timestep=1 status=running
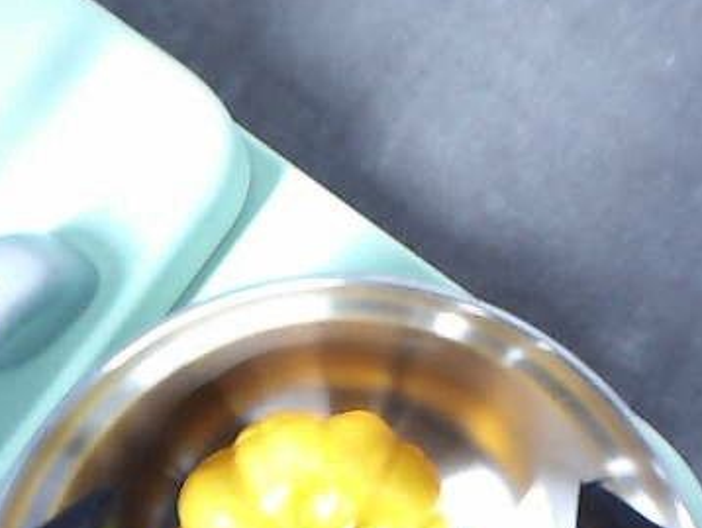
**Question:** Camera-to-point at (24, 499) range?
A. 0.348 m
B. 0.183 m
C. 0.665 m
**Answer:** B.

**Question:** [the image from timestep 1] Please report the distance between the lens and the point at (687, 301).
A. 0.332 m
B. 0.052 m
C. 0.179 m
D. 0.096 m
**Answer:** A.

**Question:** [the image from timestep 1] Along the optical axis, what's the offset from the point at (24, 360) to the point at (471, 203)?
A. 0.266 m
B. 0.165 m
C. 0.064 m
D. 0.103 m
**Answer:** D.

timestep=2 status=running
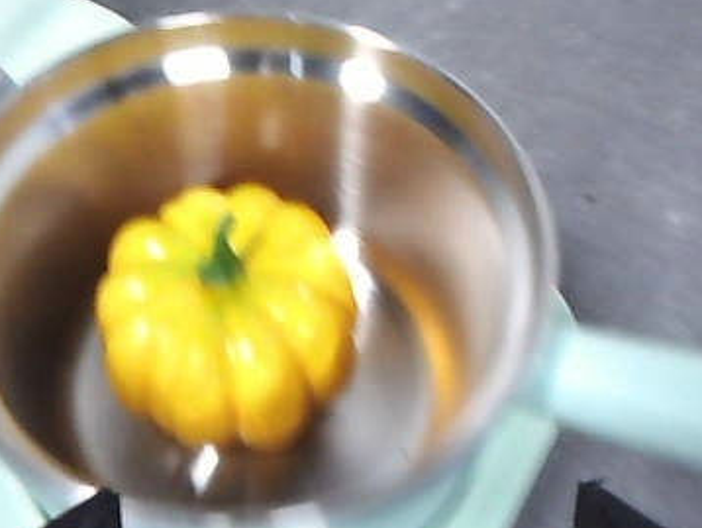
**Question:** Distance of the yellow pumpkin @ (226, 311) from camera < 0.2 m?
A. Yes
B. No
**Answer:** B.

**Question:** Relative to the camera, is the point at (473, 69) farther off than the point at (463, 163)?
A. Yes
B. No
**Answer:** A.

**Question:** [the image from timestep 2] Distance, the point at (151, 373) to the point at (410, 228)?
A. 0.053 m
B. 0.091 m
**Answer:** B.

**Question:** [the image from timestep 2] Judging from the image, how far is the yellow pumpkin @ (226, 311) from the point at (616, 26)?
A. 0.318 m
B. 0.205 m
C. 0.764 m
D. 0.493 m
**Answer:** A.

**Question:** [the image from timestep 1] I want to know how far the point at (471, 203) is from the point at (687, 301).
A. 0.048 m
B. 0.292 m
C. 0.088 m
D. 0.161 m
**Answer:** C.

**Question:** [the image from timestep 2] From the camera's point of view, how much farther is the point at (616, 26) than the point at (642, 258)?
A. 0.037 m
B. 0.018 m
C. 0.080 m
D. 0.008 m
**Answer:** C.

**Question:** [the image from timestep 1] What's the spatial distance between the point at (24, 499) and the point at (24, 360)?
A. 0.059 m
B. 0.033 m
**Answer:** A.

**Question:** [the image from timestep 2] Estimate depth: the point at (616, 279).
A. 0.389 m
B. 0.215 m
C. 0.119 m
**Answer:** A.

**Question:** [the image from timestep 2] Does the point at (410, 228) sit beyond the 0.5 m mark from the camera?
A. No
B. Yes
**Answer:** A.

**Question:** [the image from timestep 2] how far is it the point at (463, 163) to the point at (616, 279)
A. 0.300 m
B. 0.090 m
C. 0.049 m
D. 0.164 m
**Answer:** D.

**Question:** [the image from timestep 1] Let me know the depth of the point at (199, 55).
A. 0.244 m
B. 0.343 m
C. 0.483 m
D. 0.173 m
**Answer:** B.

